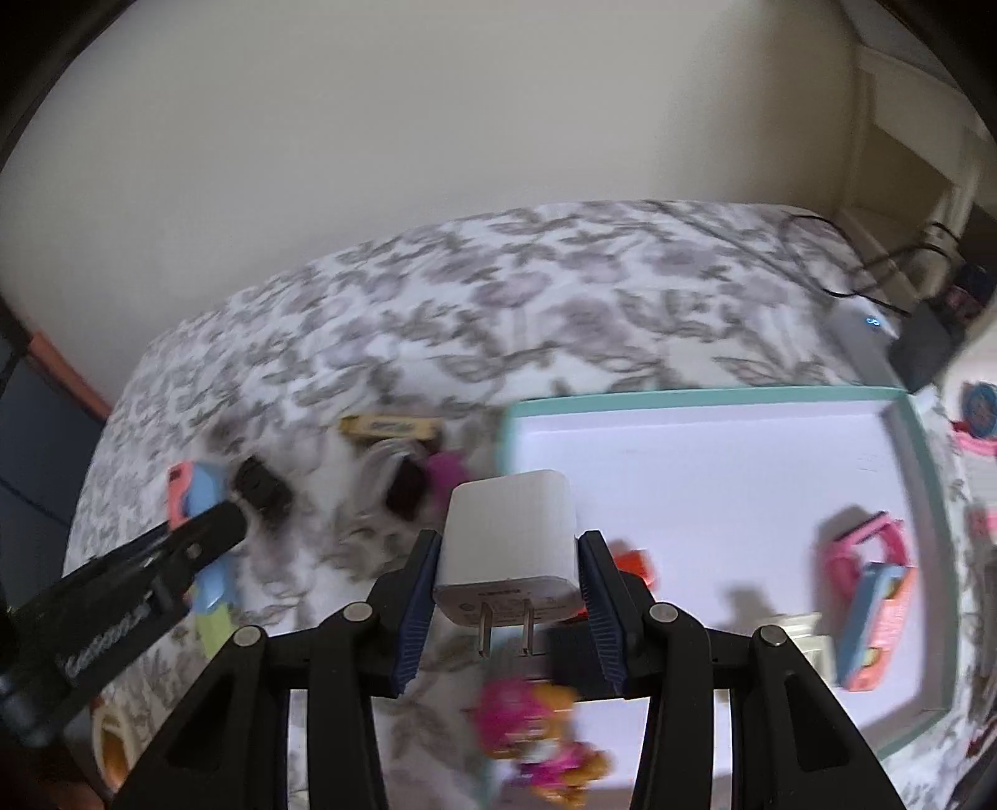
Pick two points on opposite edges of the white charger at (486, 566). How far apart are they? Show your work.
Physical span ≈ 3.9 cm
Edge pixels: (437, 570), (576, 560)
Span in the image = √((576 − 437)² + (570 − 560)²) = 139 px
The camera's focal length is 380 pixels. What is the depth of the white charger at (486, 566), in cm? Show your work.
Distance from the camera = focal length × physical span / span in the image = 380 × 3.9 / 139 = 10.7 cm
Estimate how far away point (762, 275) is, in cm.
27.1
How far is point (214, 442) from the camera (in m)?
0.323
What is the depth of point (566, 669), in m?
0.145
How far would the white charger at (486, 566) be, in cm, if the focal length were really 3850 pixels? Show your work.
Distance from the camera = focal length × physical span / span in the image = 3850 × 3.9 / 139 = 108.0 cm
